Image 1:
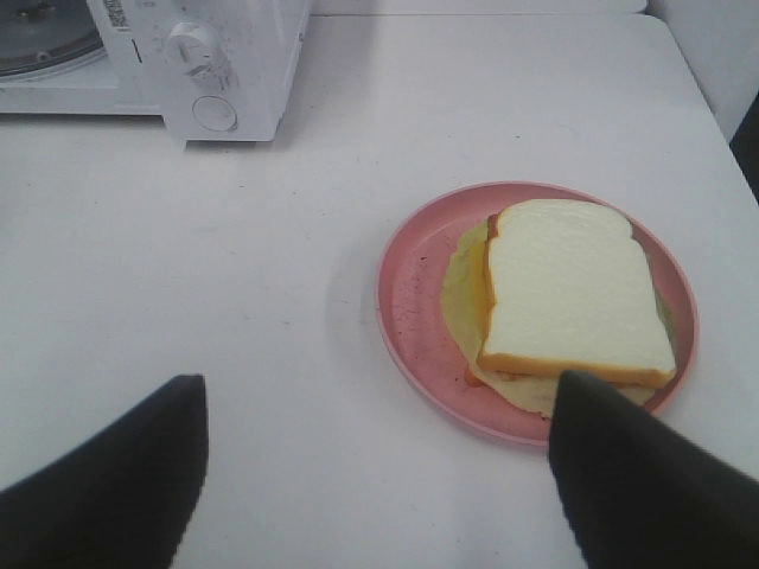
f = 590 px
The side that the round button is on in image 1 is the left.
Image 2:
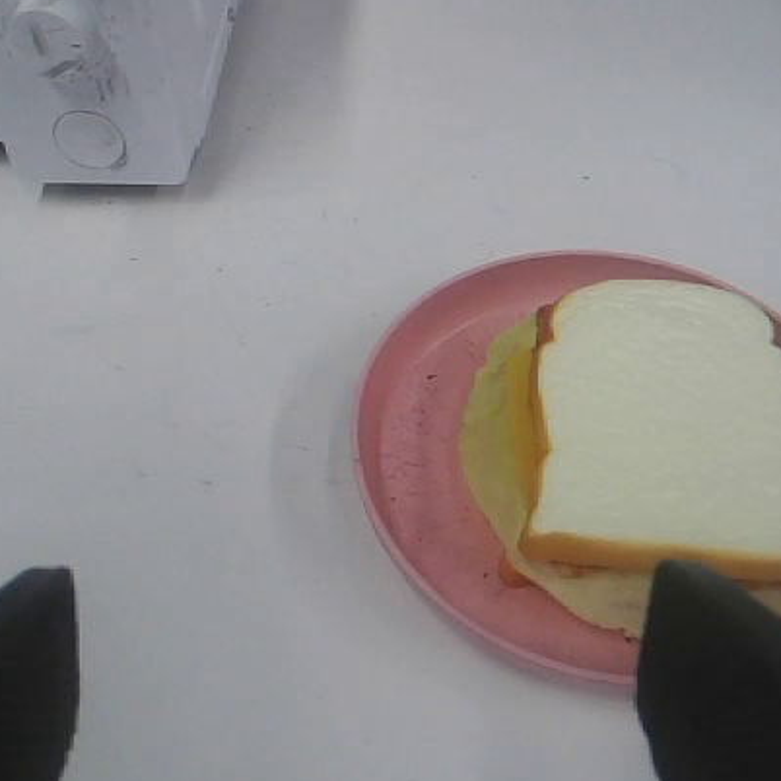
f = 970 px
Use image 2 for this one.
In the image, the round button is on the left.
